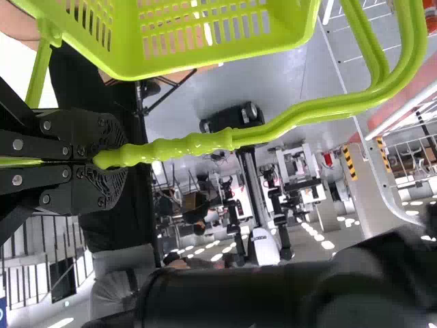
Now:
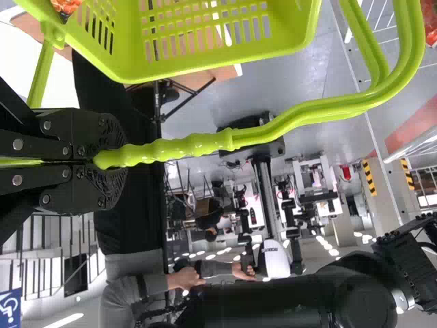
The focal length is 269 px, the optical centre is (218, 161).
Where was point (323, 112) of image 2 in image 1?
moved
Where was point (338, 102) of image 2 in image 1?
moved
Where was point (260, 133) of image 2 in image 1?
moved
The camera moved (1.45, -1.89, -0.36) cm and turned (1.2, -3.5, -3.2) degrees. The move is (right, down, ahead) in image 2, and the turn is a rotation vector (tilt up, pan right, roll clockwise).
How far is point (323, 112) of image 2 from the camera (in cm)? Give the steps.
In image 1: it moved, so can't triangulate
Estimated depth: about 16.6 cm
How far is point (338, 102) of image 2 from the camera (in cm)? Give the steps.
In image 1: it moved, so can't triangulate
Estimated depth: about 16.5 cm
